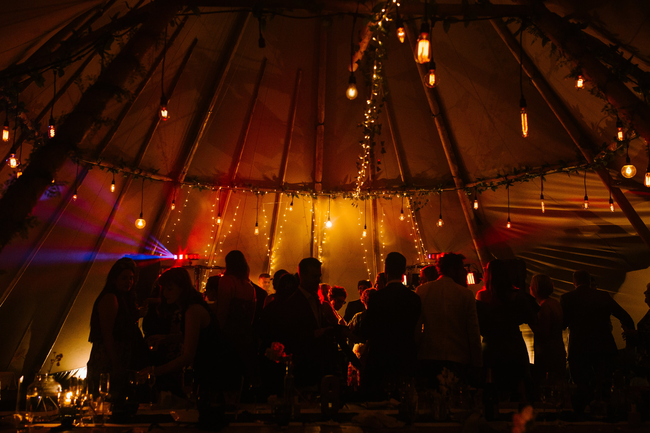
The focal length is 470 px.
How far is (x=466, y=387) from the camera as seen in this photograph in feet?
7.68

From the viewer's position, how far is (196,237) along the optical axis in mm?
8109

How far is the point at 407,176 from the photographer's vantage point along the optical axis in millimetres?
7820

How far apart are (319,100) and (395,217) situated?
8.74ft

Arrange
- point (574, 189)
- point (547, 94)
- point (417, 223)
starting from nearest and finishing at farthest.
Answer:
point (547, 94)
point (574, 189)
point (417, 223)

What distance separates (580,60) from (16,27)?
4.48m

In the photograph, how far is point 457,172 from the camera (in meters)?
7.14

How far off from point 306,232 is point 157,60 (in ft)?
12.7

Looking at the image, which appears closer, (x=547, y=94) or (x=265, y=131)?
(x=547, y=94)

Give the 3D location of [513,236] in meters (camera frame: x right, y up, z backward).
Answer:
(3.14, -0.34, -7.74)

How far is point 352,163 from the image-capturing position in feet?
25.5

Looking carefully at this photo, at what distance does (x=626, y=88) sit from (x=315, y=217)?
216 inches

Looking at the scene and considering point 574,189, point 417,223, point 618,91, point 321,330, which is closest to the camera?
point 321,330

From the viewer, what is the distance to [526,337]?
7457 millimetres

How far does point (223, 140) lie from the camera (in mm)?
7289

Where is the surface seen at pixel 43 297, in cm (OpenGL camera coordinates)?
(-389, -112, -643)

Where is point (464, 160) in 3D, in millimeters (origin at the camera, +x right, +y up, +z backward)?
(2143, 867, -7164)

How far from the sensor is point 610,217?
21.3 feet

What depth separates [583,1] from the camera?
411cm

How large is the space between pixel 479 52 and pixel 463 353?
428 cm

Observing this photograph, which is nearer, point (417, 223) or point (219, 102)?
point (219, 102)

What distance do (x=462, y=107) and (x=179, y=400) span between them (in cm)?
544

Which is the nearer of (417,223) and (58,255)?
(58,255)
